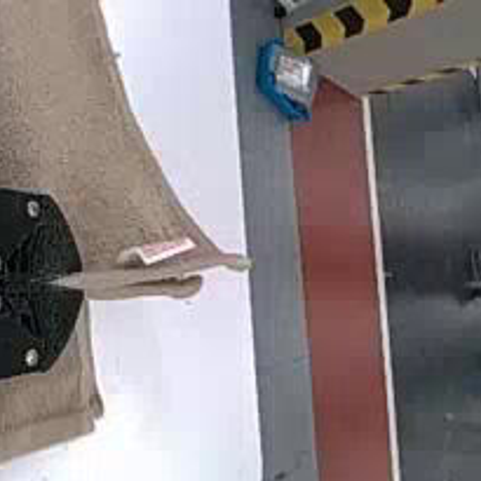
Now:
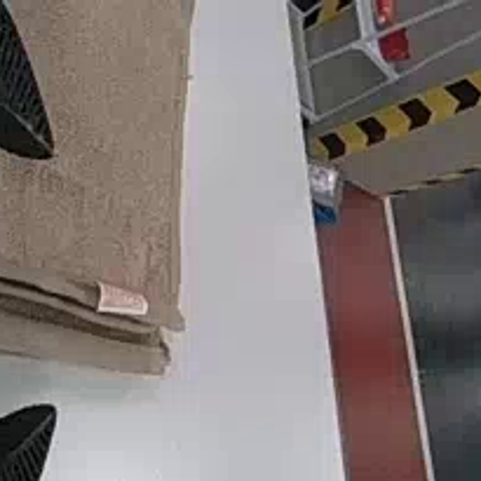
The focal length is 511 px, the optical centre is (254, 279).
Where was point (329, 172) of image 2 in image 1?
[303, 65]
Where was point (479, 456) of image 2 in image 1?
[438, 356]
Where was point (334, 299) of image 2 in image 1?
[303, 199]
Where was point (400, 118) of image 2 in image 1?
[379, 7]
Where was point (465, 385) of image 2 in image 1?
[431, 291]
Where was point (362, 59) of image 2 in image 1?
out of view
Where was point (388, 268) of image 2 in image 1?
[361, 172]
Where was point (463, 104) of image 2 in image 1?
out of view
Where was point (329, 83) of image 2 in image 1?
out of view
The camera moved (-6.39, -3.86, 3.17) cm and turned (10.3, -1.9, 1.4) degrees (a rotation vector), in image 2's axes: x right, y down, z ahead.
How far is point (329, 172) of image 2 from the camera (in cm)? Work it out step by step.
In image 1: (303, 65)
Lens distortion: small
Without the rotation = (303, 65) rotated by (-10.3, 1.9, -1.4) degrees = (313, 165)
Disparity in x = 313 - 329 = -16 px
Pixels from centre = 313 - 254 = 59 px
Depth = (focal length * move right - pixels from centre * move ahead) / disparity = (511 * (-6.39) - 59 * 3.17) / (-16) = (-3265.29 - 187.03) / (-16) = -3452.32 / (-16) = 215.8 cm
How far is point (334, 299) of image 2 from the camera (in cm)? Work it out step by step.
In image 1: (303, 199)
Lens distortion: small
Without the rotation = (303, 199) rotated by (-10.3, 1.9, -1.4) degrees = (319, 290)
Disparity in x = 319 - 334 = -15 px
Pixels from centre = 319 - 254 = 65 px
Depth = (focal length * move right - pixels from centre * move ahead) / disparity = (511 * (-6.39) - 65 * 3.17) / (-15) = (-3265.29 - 206.05) / (-15) = -3471.34 / (-15) = 231.4 cm
